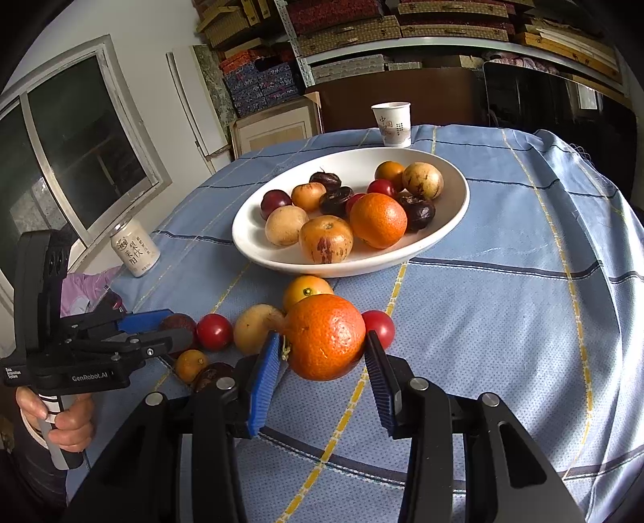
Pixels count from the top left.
Question: If someone dragged the big pale tan round fruit located at (325, 237) to the orange located at (323, 326), would that drag bring the object closer to the camera or farther from it?
Answer: closer

Question: At a 0.63 in opening, is the orange located at (323, 326) too wide for the gripper fingers? Write 1 for yes and 0 for no.
Answer: 1

Question: Against the orange located at (323, 326), is the big pale tan round fruit located at (325, 237) down or up in the picture?
Answer: up

Question: With respect to the image's vertical axis, is the small round red tomato located at (376, 320) displaced down or up from the big pale tan round fruit located at (325, 237)?
Answer: down

